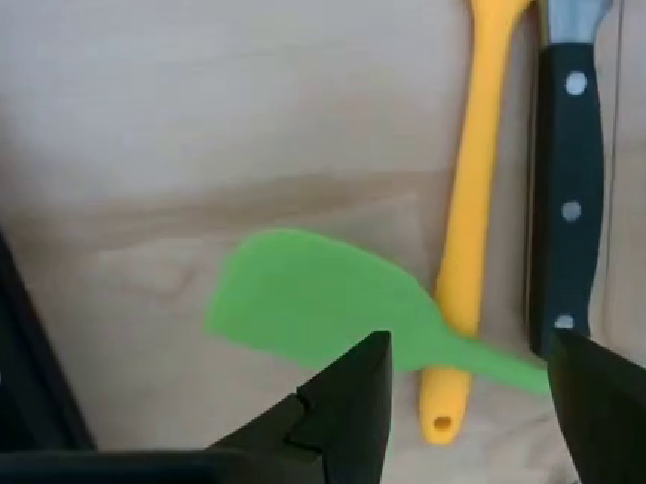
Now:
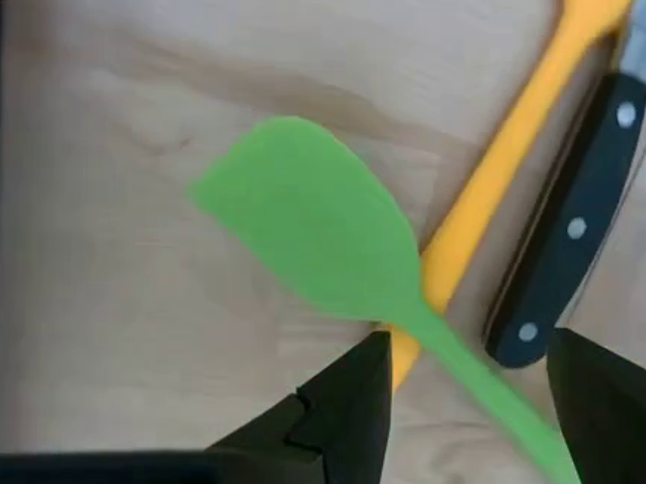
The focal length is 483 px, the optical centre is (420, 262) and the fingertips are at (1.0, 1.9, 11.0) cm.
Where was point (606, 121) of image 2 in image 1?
[558, 95]
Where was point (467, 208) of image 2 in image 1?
[460, 229]
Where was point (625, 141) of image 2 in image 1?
[586, 106]
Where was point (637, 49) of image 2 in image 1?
[564, 11]
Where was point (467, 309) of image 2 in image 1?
[501, 319]
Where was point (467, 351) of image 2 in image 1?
[512, 359]
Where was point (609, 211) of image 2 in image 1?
[599, 179]
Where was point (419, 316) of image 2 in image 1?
[452, 347]
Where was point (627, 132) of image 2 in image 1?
[584, 96]
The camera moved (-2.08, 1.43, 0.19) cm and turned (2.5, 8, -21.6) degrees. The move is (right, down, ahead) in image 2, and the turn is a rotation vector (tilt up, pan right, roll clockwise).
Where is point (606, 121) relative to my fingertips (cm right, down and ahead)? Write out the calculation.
Same point in image 1: (558, 95)
Lens distortion: small
With the camera's turn undone = (558, 95) rotated by (-2.5, -8, 21.6) degrees = (533, 170)
Parallax in x = 533 − 606 = -73 px
Pixels from centre = 533 − 420 = 113 px
Depth = (focal length × move right − pixels from centre × move ahead) / parallax = (483 × (-2.08) − 113 × 0.19) / (-73) = (-1004.64 − 21.47) / (-73) = -1026.11 / (-73) = 14.1 cm
Right of the camera = (x − centre x) × depth / focal length = (606 − 420) × 14.1 / 483 = 5.4 cm
Down from the camera = (y − centre y) × depth / focal length = (121 − 262) × 14.1 / 483 = -4.1 cm
Offset = (right, down, depth) − fingertips = (5.4, -4.1, 14.1) − (1.0, 1.9, 11.0) = (4.4, -6.0, 3.1) cm
Between the fingers? no
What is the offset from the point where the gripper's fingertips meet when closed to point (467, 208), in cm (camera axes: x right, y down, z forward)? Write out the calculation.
Same point in image 1: (460, 229)
Lens distortion: small
With the camera's turn undone = (460, 229) rotated by (-2.5, -8, 21.6) degrees = (399, 254)
Parallax in x = 399 − 467 = -68 px
Pixels from centre = 399 − 420 = -21 px
Depth = (focal length × move right − pixels from centre × move ahead) / parallax = (483 × (-2.08) − (-21) × 0.19) / (-68) = (-1004.64 − (-3.99)) / (-68) = -1000.65 / (-68) = 14.7 cm
Right of the camera = (x − centre x) × depth / focal length = (467 − 420) × 14.7 / 483 = 1.4 cm
Down from the camera = (y − centre y) × depth / focal length = (208 − 262) × 14.7 / 483 = -1.6 cm
Offset = (right, down, depth) − fingertips = (1.4, -1.6, 14.7) − (1.0, 1.9, 11.0) = (0.4, -3.5, 3.7) cm
Between the fingers? no
